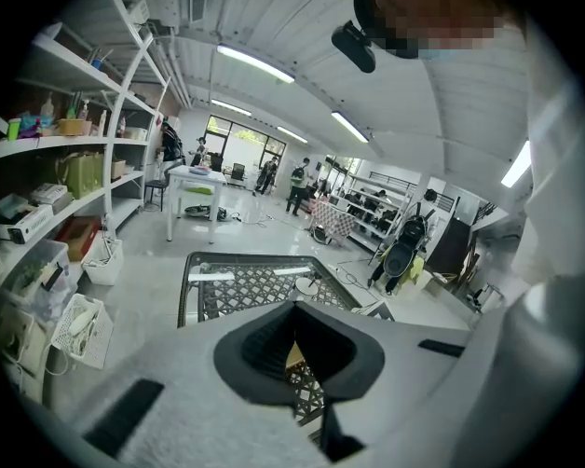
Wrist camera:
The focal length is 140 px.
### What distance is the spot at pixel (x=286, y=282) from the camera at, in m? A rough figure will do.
I'd say 0.54 m.

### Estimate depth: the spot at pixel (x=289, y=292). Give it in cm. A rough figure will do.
It's 50 cm away.

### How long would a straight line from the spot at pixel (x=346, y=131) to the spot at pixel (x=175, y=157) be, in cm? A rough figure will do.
About 424 cm.

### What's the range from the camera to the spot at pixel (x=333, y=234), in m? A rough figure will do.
Approximately 2.89 m.

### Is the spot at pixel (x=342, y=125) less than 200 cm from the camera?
no

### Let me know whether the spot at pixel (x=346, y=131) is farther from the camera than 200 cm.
yes

